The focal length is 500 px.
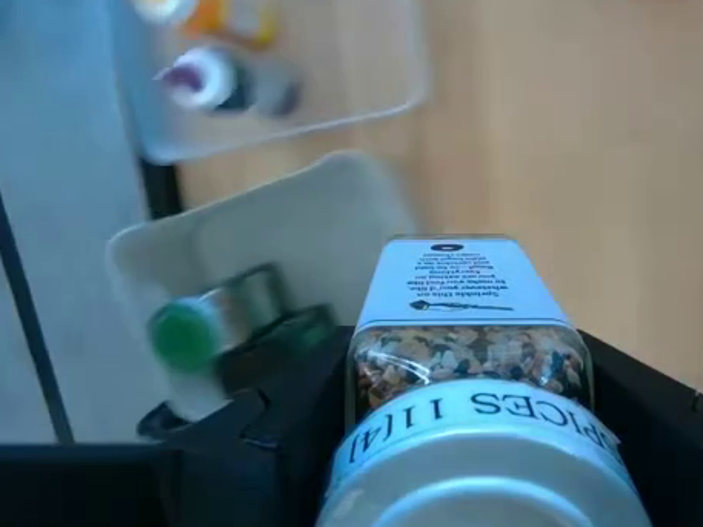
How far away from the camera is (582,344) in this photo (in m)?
0.09

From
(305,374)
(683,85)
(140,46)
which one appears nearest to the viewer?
(305,374)

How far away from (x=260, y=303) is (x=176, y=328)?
6.3cm

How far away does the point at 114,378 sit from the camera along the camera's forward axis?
158.5 centimetres

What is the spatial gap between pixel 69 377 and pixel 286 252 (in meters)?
1.53

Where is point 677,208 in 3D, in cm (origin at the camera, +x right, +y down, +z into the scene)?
(20.9, -3.6, 29.6)

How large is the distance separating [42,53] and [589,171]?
1516 mm

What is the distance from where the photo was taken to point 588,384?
0.268ft

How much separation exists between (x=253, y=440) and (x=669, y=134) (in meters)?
0.33

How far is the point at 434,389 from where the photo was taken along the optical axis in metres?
0.07

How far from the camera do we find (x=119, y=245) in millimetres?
345

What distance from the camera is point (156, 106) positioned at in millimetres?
342

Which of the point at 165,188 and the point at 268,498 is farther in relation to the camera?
the point at 165,188

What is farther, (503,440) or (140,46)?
(140,46)

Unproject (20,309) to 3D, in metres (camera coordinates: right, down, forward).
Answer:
(-0.984, 0.139, 1.611)

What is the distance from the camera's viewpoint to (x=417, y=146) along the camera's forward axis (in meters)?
0.34

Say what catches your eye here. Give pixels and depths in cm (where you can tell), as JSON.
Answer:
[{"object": "clear bin", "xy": [329, 212]}, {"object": "green-capped jar", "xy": [199, 334], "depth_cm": 30.1}]

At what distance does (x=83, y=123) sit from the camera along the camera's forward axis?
4.580ft
